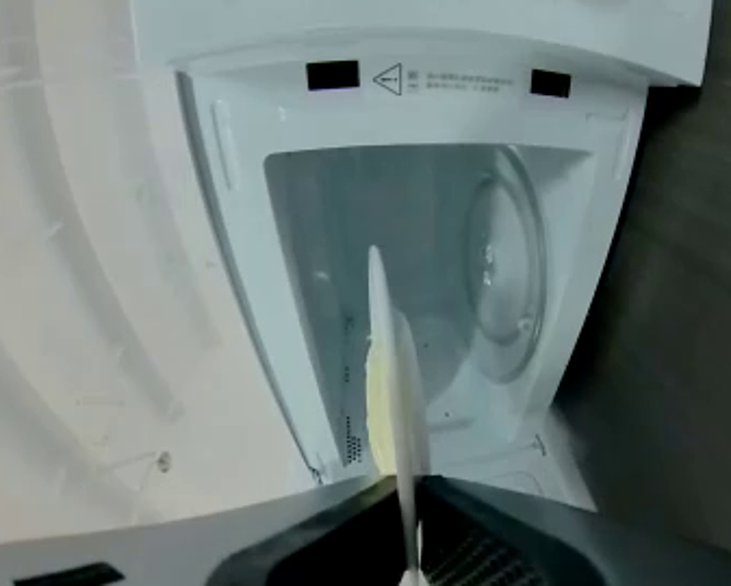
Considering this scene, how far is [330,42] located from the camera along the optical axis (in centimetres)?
12.8

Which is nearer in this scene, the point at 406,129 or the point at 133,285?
the point at 406,129

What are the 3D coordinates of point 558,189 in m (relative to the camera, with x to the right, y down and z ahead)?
(0.128, -0.073, 0.194)

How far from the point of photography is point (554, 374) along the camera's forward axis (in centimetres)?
25.0

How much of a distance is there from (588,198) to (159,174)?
16.843 ft

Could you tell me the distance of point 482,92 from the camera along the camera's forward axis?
0.467 feet

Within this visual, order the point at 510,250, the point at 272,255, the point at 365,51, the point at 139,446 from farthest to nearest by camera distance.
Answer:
the point at 139,446, the point at 510,250, the point at 272,255, the point at 365,51

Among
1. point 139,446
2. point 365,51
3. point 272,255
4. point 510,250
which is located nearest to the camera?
point 365,51

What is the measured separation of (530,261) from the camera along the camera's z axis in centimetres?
24.6

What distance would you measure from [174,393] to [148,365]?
1.980 feet

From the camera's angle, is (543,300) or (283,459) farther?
(283,459)

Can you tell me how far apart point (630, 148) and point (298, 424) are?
313 millimetres

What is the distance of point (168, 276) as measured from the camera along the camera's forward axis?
437.3cm

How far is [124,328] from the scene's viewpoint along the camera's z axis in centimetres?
342.4

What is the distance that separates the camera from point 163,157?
417.0 centimetres

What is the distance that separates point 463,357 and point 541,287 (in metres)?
0.217

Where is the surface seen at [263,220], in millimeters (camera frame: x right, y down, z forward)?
(-55, -39, 174)

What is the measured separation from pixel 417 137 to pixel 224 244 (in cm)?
11.7

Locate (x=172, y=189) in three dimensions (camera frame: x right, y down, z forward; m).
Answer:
(-2.764, -1.472, 4.382)

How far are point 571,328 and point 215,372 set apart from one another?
521.6 cm

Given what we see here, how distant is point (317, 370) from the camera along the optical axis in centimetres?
24.0

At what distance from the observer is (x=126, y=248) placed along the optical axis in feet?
11.904

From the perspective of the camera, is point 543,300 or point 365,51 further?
point 543,300
